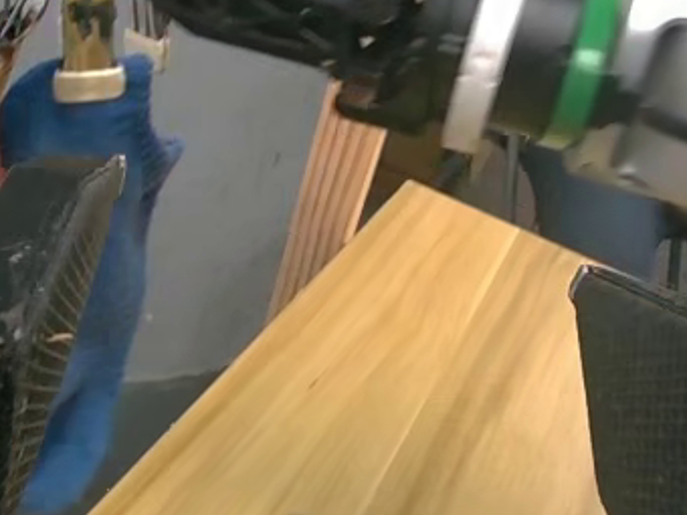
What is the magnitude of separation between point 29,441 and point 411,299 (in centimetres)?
46.7

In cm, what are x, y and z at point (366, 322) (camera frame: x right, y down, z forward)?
(1.4, 4.0, 51.4)

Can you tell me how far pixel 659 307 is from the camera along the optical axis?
8.8 cm

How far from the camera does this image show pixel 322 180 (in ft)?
1.89

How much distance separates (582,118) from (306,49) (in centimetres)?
7.7

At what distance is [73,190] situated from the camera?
78 mm

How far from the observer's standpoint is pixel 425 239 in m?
0.59

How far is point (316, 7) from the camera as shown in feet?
0.68

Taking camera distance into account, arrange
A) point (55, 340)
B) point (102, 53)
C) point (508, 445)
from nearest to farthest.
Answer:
point (55, 340) < point (102, 53) < point (508, 445)

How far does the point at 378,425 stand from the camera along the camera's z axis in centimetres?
44.8

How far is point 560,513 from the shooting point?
0.41 meters

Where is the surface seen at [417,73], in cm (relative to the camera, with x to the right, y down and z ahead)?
(2.0, -5.0, 21.7)

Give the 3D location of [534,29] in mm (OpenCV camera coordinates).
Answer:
(50, -60, 209)

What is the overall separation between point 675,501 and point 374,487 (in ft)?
1.14

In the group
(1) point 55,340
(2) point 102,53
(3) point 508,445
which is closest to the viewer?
(1) point 55,340

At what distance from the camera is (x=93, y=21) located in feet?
0.66

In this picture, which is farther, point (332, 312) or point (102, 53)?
point (332, 312)

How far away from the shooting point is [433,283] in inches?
21.42

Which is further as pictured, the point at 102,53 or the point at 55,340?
the point at 102,53

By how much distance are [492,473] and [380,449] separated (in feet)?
0.19

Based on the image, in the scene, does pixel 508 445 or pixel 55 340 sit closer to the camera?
pixel 55 340

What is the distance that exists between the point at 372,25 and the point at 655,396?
14.6 cm

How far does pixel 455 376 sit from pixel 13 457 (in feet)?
1.42
